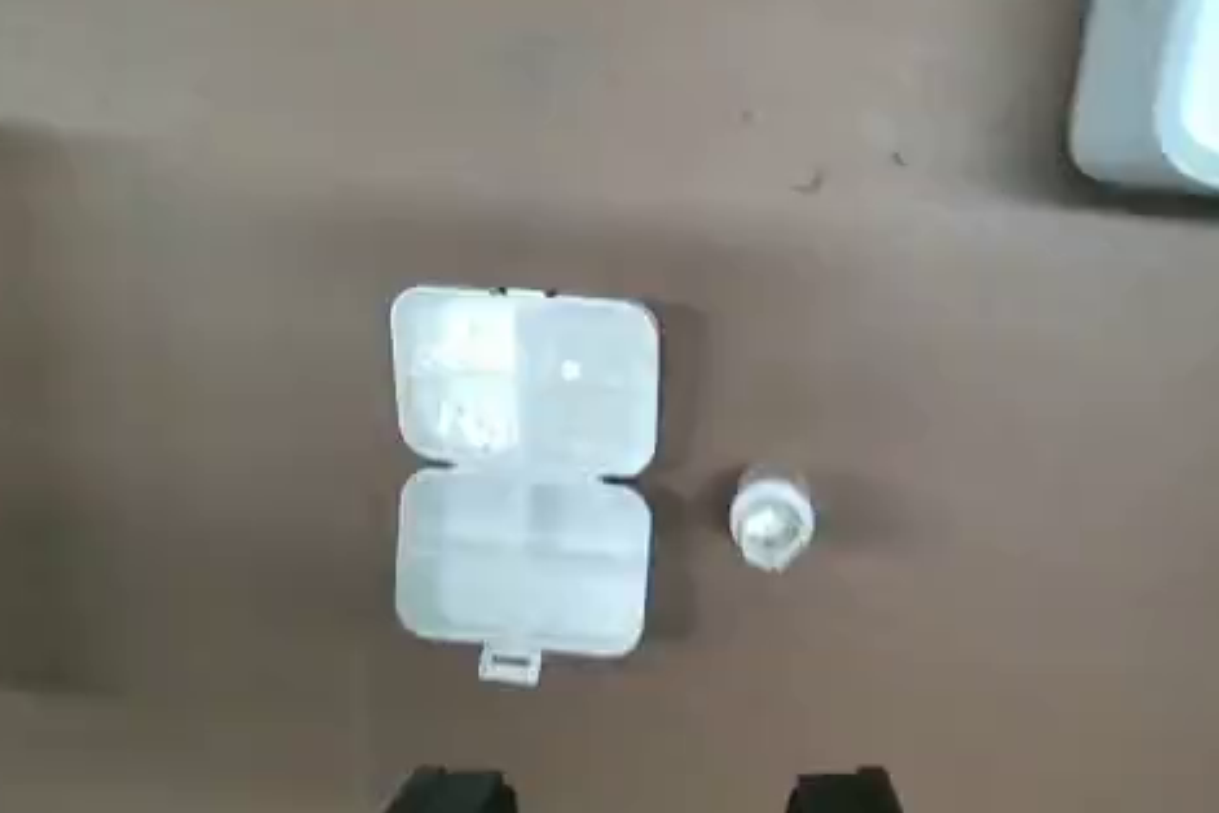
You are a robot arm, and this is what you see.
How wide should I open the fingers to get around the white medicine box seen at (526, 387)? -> That'd be about 9.5 cm.
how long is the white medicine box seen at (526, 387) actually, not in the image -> close to 16.5 cm
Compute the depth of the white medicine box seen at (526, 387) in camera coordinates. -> 41.5 cm, roughly.
